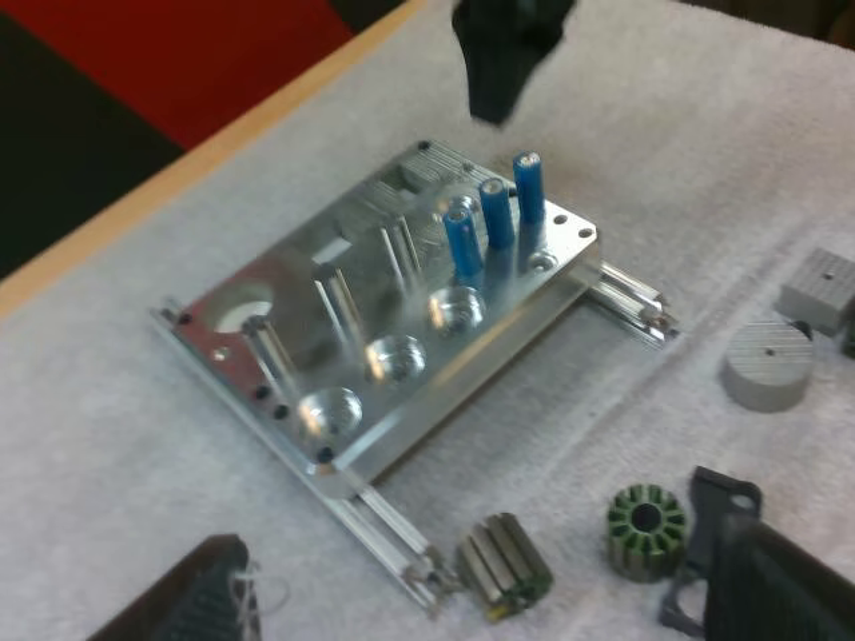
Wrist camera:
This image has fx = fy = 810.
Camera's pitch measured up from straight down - 42°
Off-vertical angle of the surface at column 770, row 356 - 87°
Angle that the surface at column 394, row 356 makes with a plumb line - 84°
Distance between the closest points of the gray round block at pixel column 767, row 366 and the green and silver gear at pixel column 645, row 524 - 92 millimetres
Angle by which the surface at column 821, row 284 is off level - 1°
